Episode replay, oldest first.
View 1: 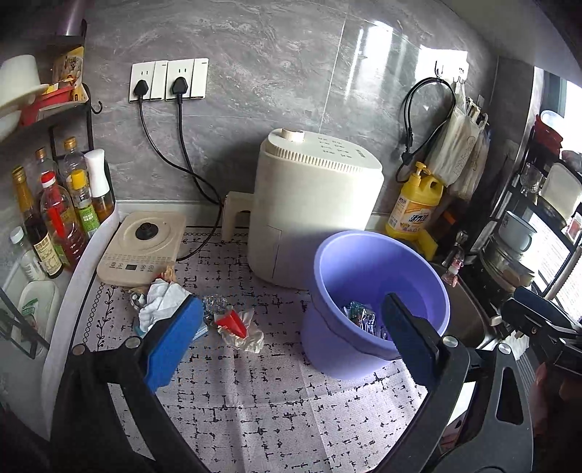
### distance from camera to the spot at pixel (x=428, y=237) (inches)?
roughly 23 inches

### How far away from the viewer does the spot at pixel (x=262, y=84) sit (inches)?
roughly 15 inches

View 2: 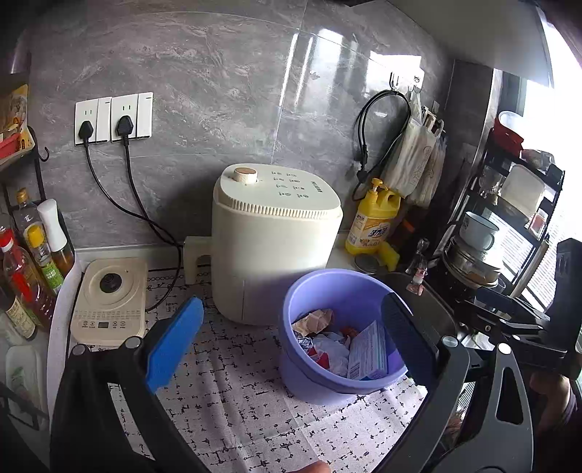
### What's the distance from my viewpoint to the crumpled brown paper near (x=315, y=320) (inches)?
roughly 13 inches

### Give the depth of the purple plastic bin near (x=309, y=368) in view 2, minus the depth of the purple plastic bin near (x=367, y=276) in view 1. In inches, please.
-6 inches

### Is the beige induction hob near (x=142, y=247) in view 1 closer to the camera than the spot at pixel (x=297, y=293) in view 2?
no

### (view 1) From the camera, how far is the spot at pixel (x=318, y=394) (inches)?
roughly 10 inches

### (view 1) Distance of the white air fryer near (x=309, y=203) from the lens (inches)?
roughly 12 inches

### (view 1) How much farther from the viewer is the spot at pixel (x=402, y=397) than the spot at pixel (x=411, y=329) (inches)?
roughly 7 inches

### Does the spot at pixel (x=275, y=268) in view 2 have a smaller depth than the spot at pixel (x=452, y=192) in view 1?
yes

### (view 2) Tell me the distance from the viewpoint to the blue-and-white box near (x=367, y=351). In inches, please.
roughly 11 inches

